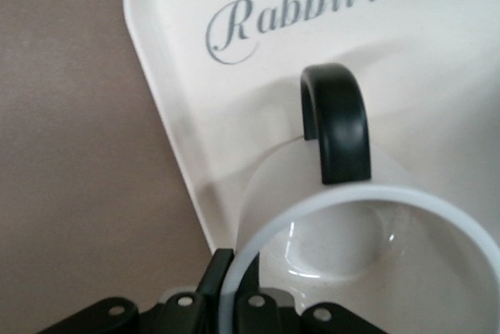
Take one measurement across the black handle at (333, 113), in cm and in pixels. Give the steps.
Real size: about 3.9 cm
Opposite edges: (329, 64), (341, 183)
Size in the image = sqrt((341 - 329)^2 + (183 - 64)^2) = 120 px
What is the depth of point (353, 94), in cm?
12.0
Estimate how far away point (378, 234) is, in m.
0.198
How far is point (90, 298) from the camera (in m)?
0.232
